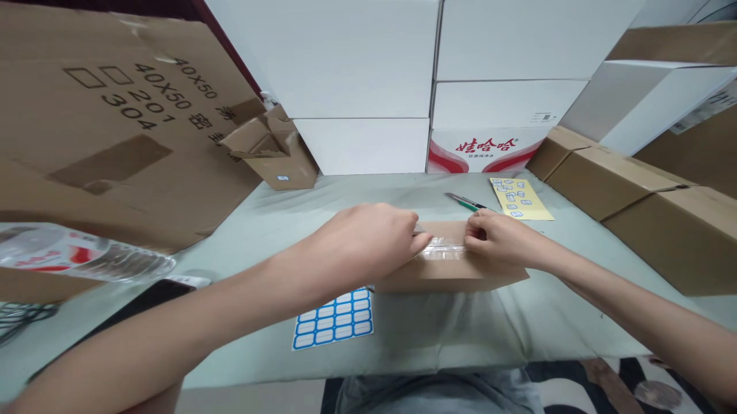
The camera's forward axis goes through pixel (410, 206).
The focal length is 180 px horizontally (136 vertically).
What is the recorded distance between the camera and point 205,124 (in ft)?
1.413

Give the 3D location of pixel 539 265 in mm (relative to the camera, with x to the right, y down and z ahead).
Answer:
(124, 75, 175)

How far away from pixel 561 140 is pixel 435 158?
351 mm

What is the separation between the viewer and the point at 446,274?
230mm

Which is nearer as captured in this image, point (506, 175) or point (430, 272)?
point (430, 272)

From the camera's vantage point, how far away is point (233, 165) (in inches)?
19.91

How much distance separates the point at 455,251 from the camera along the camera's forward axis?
247mm

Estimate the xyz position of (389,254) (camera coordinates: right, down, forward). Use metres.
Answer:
(-0.014, 0.040, 0.117)

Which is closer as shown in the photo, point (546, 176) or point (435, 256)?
point (435, 256)

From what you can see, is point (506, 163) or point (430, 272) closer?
point (430, 272)

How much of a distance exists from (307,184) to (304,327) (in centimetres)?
46.4

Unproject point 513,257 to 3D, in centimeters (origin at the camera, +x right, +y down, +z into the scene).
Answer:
(10.5, 6.8, 18.6)

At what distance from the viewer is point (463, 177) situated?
0.613 m

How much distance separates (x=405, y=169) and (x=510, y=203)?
1.150ft

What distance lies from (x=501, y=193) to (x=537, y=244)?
1.317 feet

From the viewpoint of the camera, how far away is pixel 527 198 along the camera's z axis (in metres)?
0.533

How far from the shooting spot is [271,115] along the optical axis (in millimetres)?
559

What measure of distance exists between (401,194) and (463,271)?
359mm

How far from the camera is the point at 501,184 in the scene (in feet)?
1.872

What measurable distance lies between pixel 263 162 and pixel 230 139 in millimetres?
85

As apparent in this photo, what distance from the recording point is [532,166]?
618 millimetres
